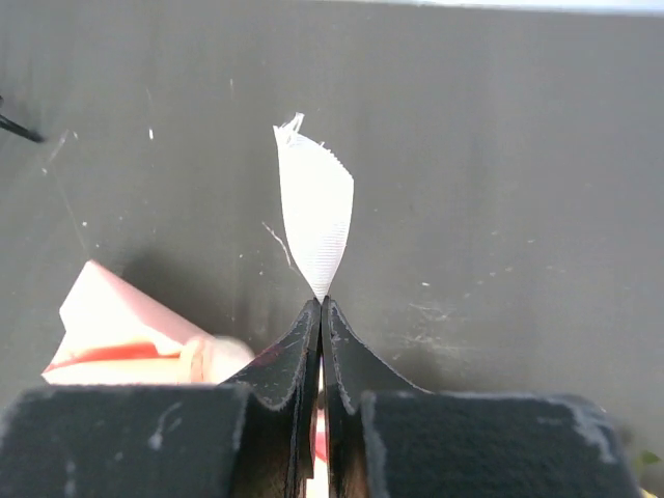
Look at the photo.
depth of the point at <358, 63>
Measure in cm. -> 32.6 centimeters
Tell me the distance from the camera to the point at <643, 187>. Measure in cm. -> 32.4 centimeters
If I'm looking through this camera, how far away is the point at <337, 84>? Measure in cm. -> 32.6 centimeters
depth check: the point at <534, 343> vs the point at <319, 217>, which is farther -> the point at <534, 343>
